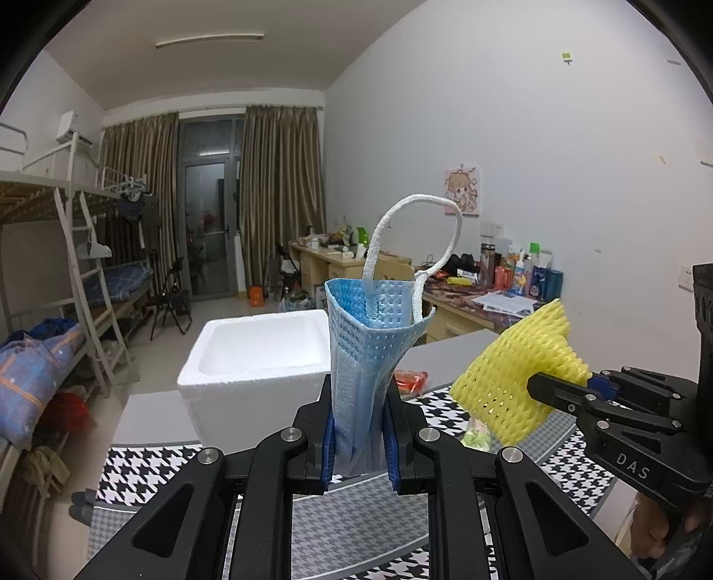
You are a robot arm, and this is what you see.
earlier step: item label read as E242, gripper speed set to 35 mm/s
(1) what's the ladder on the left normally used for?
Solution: climbing to the top bunk
(2) In this picture, how far from the camera is the blue face mask at column 363, row 353?
Solution: 2.6 inches.
(3) Between the blue face mask at column 363, row 353 and the white foam box at column 263, row 357, what's the distance?
Solution: 14.0 inches.
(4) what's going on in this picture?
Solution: a black gripper holds a blue face mask over a table with a white foam box, while another gripper on the right holds a yellow foam net, in a room with bunk beds and desks.
(5) Between the spot at column 314, row 241 and the white foam box at column 263, row 357, which is nearer the lens?
Solution: The white foam box at column 263, row 357.
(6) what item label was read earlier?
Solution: the item label was E242.
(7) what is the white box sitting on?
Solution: the table in front
